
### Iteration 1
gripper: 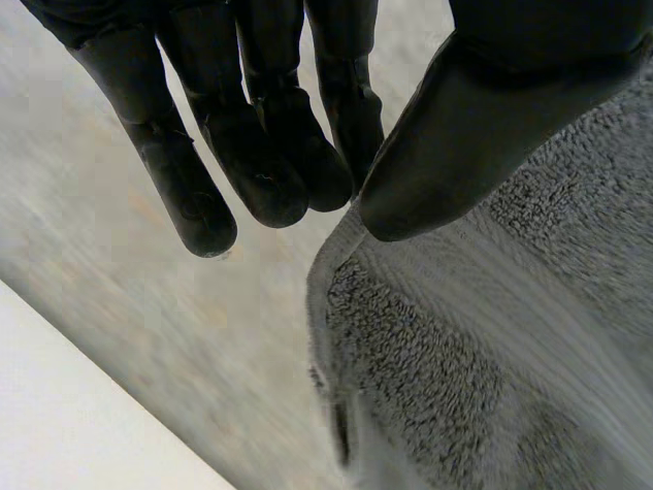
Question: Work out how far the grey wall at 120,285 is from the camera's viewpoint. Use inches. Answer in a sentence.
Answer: The grey wall at 120,285 has a depth from the camera of 24.6 in.

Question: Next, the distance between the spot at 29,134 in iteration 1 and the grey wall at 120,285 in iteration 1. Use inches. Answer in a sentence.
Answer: A string stretched from the spot at 29,134 in iteration 1 to the grey wall at 120,285 in iteration 1 would measure 11.1 in.

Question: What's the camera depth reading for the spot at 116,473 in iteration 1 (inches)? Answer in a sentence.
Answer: The photo places the spot at 116,473 in iteration 1 at a depth of 20.7 in.


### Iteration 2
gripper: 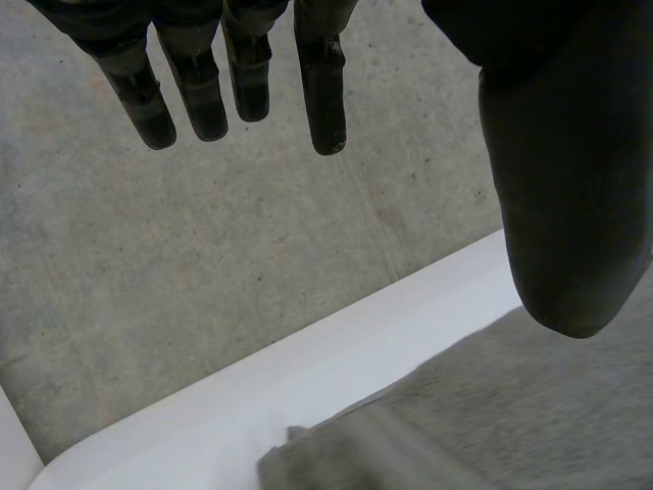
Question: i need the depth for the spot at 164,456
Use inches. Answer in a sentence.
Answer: From the viewpoint of this photo, the spot at 164,456 is 17.0 in away.

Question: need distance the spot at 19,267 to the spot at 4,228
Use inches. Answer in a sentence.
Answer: The direct distance between the spot at 19,267 and the spot at 4,228 works out to 2.2 in.

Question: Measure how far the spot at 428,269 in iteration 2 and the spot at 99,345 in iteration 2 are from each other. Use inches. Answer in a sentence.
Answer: As the crow flies, the spot at 428,269 in iteration 2 to the spot at 99,345 in iteration 2 is 19.8 in.

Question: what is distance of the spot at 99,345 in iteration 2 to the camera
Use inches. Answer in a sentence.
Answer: The z-distance from the camera to the spot at 99,345 in iteration 2 is 21.6 in.

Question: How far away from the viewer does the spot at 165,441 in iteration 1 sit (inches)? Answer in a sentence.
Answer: Judging by eye, the spot at 165,441 in iteration 1 is 23.3 in from the camera.

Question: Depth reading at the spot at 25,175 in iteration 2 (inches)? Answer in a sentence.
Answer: The photo places the spot at 25,175 in iteration 2 at a depth of 20.7 in.

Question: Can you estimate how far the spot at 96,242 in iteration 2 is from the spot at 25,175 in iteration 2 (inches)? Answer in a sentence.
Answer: The distance of the spot at 25,175 in iteration 2 from the spot at 96,242 in iteration 2 is about 4.8 in.

